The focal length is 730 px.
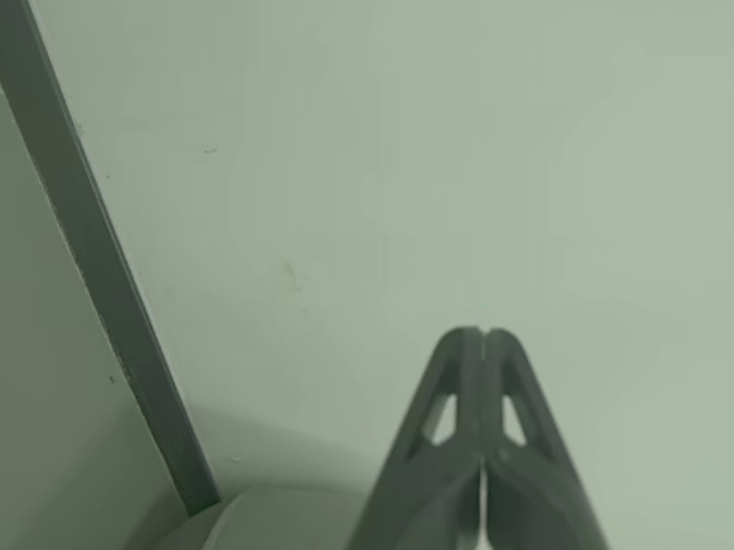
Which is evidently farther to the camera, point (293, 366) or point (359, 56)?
point (293, 366)

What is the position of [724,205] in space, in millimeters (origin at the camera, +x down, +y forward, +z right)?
(-60, 586, 302)

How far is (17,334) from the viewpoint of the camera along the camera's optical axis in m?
0.70

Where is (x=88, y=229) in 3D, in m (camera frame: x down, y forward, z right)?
(-0.041, 0.729, -0.256)

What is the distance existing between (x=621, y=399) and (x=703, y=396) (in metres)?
0.08

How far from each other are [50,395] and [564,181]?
0.52 meters

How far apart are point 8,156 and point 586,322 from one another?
545mm

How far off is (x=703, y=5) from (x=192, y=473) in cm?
70.4

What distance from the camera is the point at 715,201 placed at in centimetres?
58.7

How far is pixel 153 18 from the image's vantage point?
0.62 meters

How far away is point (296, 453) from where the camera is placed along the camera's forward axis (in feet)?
2.66

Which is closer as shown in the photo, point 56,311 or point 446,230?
point 446,230

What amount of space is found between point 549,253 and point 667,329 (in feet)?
0.45

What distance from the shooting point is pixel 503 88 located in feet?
1.93

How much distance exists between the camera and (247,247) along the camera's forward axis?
2.305ft

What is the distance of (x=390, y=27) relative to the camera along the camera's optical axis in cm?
58.5

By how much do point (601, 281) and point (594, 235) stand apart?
0.154 feet

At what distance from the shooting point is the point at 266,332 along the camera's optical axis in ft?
2.44

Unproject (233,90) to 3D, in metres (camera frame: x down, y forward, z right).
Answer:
(-0.152, 0.635, -0.106)

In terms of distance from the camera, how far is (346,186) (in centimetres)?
65.3

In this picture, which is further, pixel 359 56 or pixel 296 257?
pixel 296 257
